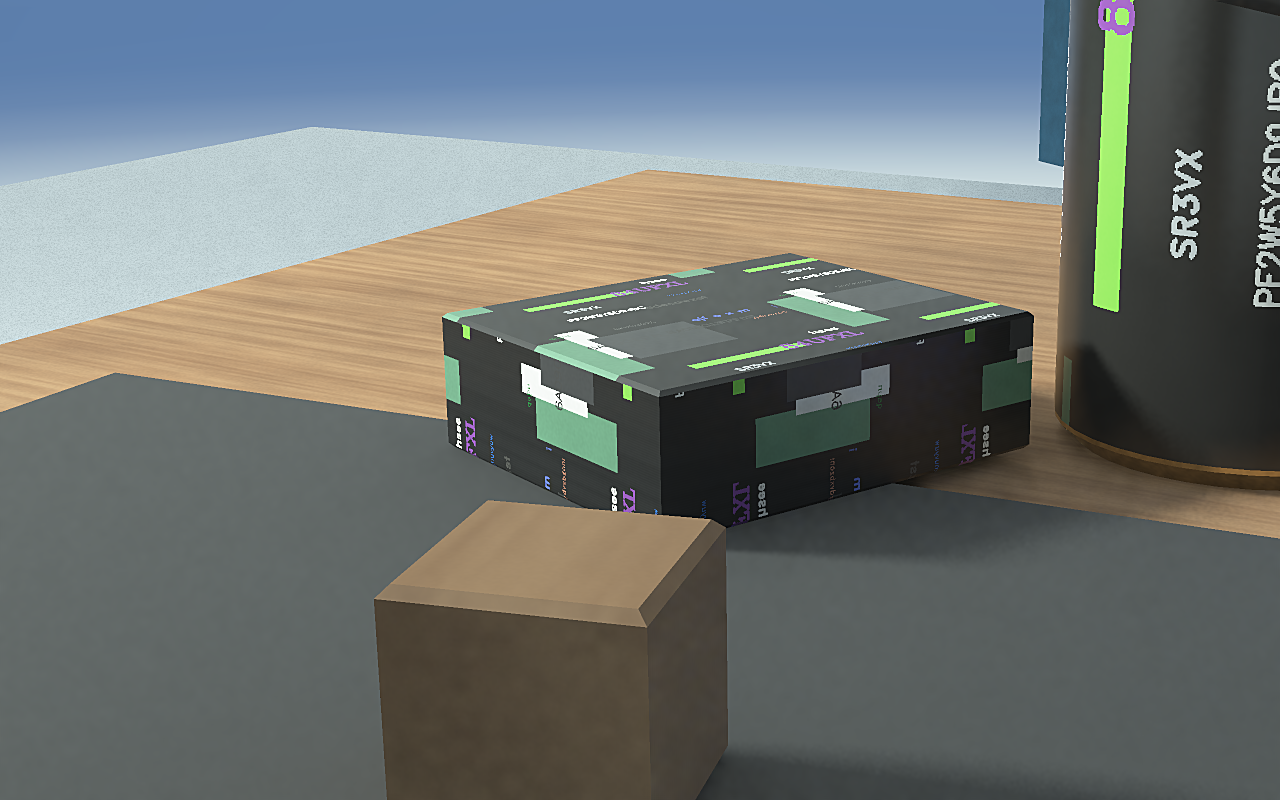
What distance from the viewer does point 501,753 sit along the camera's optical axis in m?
0.218

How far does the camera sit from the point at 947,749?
0.807 ft

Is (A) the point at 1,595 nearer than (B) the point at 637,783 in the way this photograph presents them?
No

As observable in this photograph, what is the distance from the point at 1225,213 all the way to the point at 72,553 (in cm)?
20.5

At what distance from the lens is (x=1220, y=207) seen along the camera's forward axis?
0.332 metres

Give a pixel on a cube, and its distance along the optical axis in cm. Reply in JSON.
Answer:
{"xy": [556, 658], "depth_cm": 21.2}

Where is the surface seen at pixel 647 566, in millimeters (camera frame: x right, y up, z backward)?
(1, -19, -221)

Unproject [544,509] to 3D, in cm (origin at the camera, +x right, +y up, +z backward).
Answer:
(-1.2, -1.4, -24.1)

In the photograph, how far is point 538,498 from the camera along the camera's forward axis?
1.128 ft

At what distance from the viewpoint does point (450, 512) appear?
33.8 centimetres

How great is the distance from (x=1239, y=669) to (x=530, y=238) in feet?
1.141

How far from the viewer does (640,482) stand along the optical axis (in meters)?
0.320

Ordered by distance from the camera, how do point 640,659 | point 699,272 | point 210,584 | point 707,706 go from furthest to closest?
point 699,272 → point 210,584 → point 707,706 → point 640,659

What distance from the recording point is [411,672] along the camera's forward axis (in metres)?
0.218

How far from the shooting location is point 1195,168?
0.333 metres

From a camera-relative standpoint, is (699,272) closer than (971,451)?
No

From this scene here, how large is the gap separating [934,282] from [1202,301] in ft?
0.583

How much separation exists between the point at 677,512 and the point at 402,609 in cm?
10.8
